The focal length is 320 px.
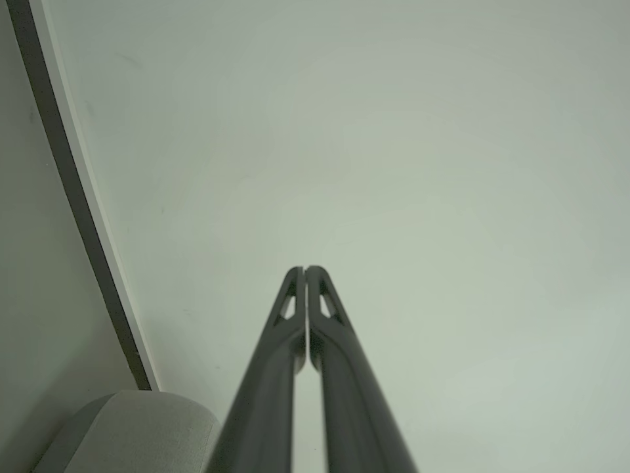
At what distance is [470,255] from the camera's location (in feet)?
2.35

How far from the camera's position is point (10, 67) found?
0.50m

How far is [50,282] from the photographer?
589 millimetres

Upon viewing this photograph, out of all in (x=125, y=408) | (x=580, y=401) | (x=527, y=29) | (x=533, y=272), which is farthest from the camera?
(x=580, y=401)

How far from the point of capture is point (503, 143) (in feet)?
2.00

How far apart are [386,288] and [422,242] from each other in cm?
13.6

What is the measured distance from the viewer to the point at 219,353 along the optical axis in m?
0.84

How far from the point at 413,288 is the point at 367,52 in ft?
1.64

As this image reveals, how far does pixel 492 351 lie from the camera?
845mm

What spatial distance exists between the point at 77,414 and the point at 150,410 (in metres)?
0.17

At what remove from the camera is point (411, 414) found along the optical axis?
37.70 inches

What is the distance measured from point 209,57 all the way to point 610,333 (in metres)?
1.13

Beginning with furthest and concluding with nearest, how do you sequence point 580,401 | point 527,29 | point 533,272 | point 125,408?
point 580,401 > point 533,272 > point 125,408 > point 527,29

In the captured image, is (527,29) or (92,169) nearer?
(527,29)

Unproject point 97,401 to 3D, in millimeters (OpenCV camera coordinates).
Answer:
(-475, 361, 644)

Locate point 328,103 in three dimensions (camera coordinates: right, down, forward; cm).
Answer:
(2.4, -23.4, 57.5)

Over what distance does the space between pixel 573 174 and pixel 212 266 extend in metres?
0.77

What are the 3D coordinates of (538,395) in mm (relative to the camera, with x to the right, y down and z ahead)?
(660, 470, 929)

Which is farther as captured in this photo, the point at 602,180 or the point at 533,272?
the point at 533,272

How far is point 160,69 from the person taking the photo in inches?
21.27

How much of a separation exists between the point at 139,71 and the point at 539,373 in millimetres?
1195

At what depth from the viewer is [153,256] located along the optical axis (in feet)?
2.30

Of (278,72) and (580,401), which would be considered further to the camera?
(580,401)
